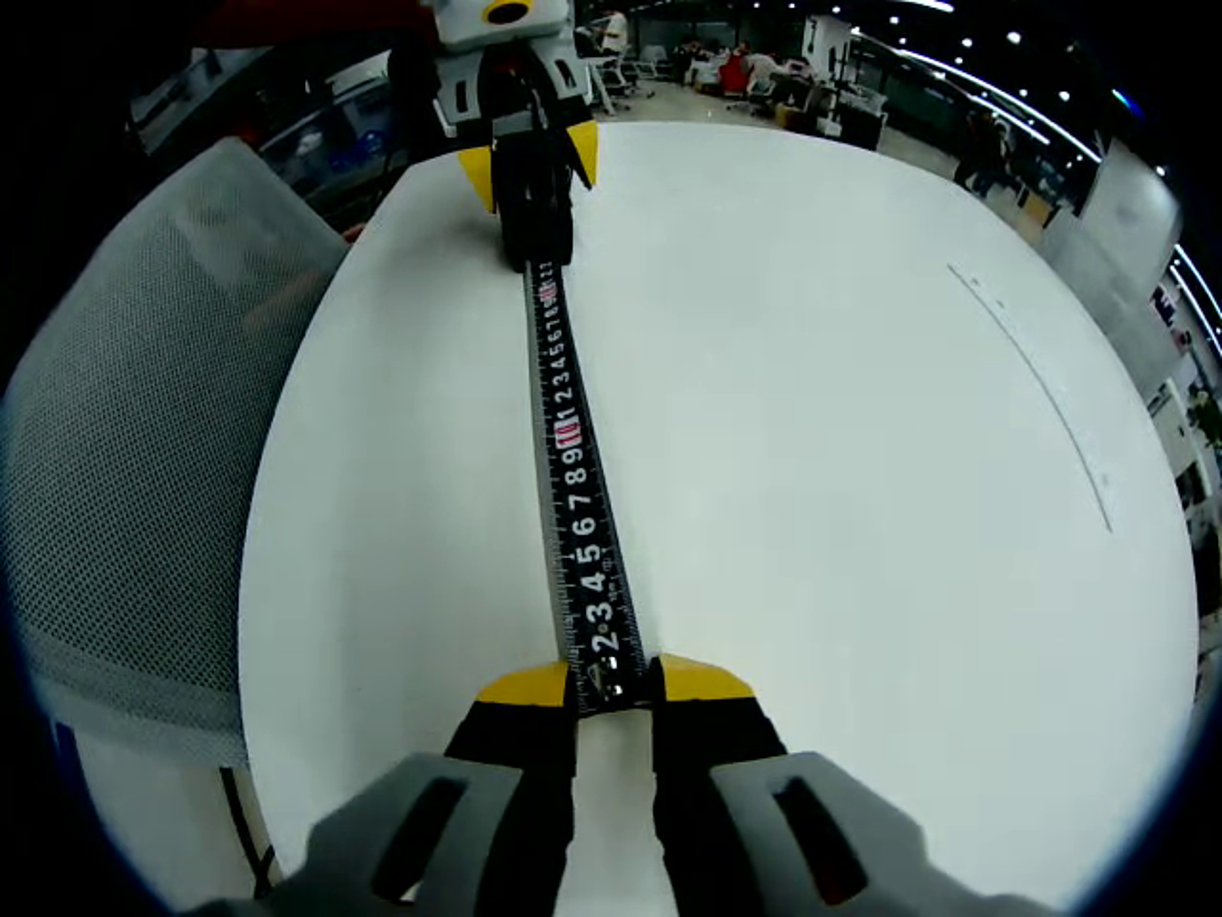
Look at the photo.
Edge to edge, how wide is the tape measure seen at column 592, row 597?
About 2.5 cm
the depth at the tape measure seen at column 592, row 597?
About 12.8 cm
